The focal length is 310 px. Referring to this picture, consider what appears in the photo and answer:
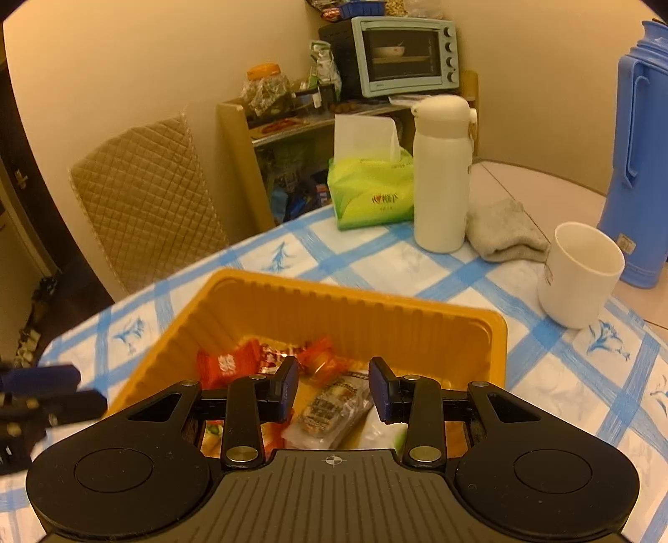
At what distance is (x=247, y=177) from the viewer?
96.4 cm

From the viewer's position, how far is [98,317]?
0.392m

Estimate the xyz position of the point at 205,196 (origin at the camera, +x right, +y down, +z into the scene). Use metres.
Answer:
(-0.419, -0.304, 0.935)

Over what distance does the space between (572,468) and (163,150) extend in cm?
106.4

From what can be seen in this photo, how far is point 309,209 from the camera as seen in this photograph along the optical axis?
976 mm

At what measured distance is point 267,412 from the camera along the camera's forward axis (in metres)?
0.089

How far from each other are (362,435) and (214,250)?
967 millimetres

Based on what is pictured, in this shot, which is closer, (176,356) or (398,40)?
(176,356)

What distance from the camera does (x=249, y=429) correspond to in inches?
2.59

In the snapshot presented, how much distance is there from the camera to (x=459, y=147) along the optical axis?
284 millimetres

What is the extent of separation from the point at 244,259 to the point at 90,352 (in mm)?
270

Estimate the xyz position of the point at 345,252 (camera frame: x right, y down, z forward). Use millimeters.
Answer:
(17, -47, 406)

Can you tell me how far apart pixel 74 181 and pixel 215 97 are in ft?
1.886

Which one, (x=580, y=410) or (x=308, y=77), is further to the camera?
(x=308, y=77)

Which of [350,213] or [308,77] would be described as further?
[308,77]

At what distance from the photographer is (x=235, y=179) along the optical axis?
1151 mm

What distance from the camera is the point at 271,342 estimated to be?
12.30 inches

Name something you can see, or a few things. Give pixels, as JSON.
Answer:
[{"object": "clear nut packet", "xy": [329, 412]}]
